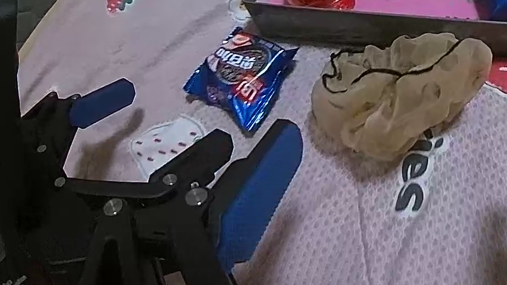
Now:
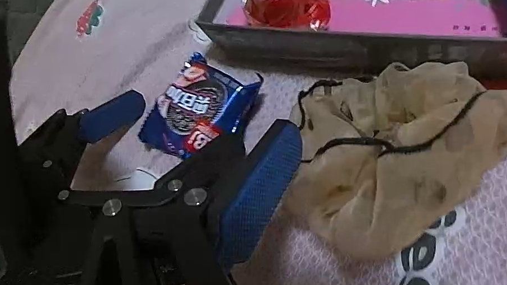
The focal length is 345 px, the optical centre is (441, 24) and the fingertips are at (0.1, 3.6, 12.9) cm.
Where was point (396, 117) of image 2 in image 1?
[406, 65]
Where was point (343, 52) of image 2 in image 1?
[362, 31]
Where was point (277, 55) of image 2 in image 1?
[308, 32]
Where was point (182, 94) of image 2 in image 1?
[230, 54]
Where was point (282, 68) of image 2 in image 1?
[311, 42]
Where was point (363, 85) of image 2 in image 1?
[379, 51]
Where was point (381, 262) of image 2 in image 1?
[386, 176]
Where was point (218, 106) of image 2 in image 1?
[263, 63]
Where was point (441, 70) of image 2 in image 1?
[437, 37]
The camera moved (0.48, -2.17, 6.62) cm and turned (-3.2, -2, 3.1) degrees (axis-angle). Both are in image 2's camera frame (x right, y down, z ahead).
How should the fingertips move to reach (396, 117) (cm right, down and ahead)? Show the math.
Match in image 1: (406, 65)
Lens distortion: small
Without the rotation = (406, 65) rotated by (3.2, 2, -3.1) degrees = (420, 47)
Shift in y = 47 − 117 = -70 px
Pixels from centre = 47 − 24 = 23 px
Depth = (focal length × move down − pixels from centre × move ahead) / shift = (345 × (-2.17) − 23 × 6.62) / (-70) = (-748.65 − 152.26) / (-70) = -900.91 / (-70) = 12.9 cm
Right of the camera ≈ -1.8 cm
Down from the camera ≈ 3.6 cm
Offset = (right, down, depth) − fingertips = (-1.8, 3.6, 12.9) − (0.1, 3.6, 12.9) = (-1.9, 0.0, 0.0) cm
If I closed now, would that point be between the fingertips? yes
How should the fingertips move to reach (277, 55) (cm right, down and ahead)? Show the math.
Match in image 1: (308, 32)
Lens distortion: too large to triangulate
Depth by eye ≈ 18.0 cm
Right of the camera ≈ -9.3 cm
Down from the camera ≈ 1.8 cm
Offset = (right, down, depth) − fingertips = (-9.3, 1.8, 18.0) − (0.1, 3.6, 12.9) = (-9.4, -1.8, 5.1) cm
If I closed now, would that point be between the fingertips? no
